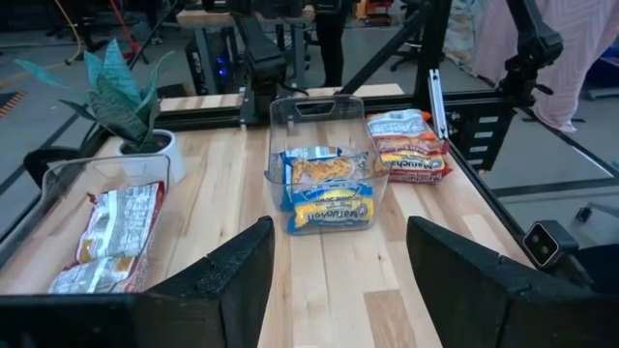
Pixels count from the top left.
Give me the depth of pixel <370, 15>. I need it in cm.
About 409.5 cm.
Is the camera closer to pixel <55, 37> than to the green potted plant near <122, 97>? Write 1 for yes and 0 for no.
0
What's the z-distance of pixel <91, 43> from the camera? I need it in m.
3.745 m, roughly.
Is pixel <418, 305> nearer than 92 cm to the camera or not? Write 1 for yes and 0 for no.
1
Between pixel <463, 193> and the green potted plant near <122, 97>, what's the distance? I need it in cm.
Somewhere around 56.7 cm.
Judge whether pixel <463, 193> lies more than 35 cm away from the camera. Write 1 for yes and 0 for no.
1
